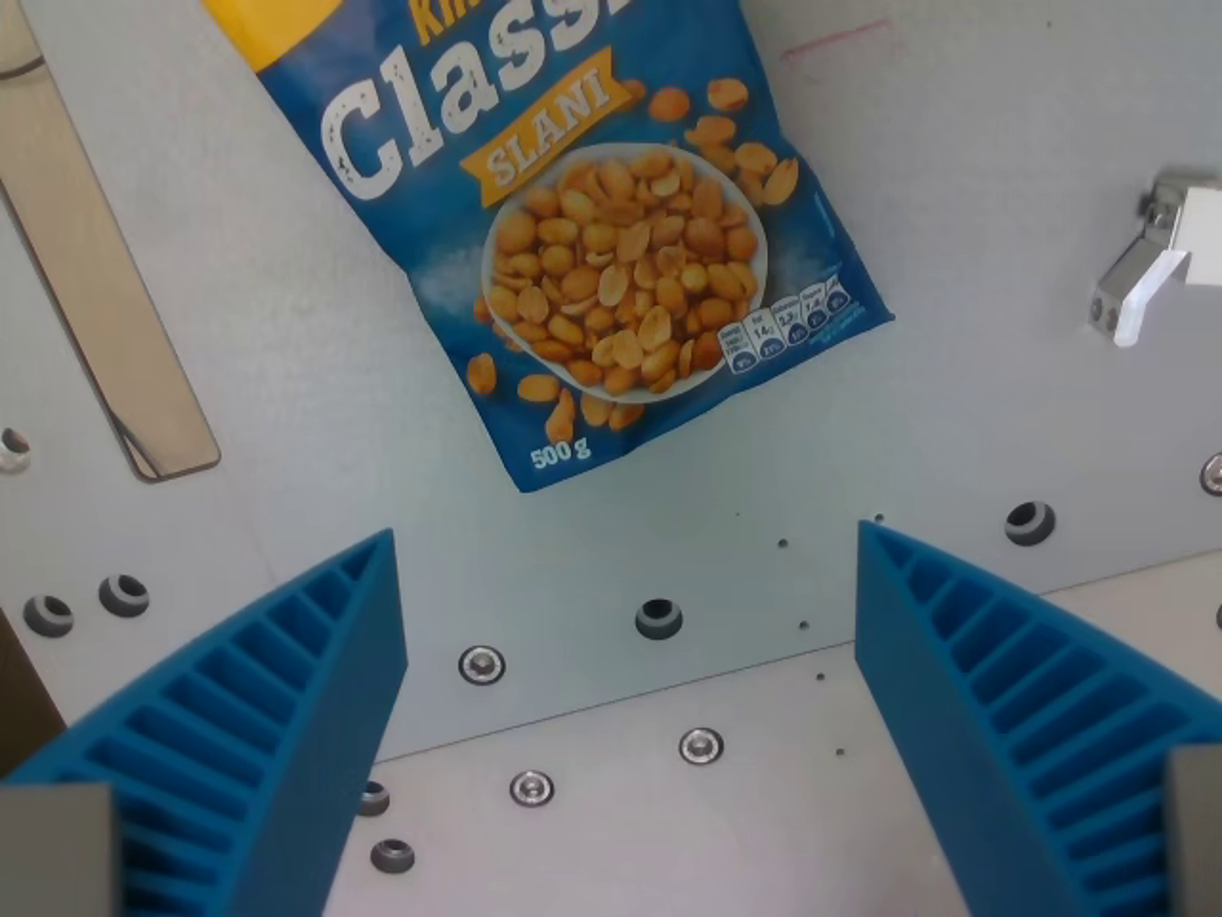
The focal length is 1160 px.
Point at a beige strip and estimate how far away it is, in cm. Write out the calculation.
Pixel: (96, 268)
Edge pixels: (37, 264), (119, 228)
Span in the image = √((119 - 37)² + (264 - 228)²) = 90 px
True span ≈ 3.0 cm
Distance = focal length × true span / span in the image = 1160 × 3.0 / 90 = 38.7 cm
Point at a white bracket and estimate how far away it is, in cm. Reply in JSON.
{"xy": [1161, 258], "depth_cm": 37.6}
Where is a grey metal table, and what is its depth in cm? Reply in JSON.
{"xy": [917, 442], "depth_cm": 41.6}
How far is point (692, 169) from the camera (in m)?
0.343
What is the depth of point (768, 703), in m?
0.461
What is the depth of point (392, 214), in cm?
35.2
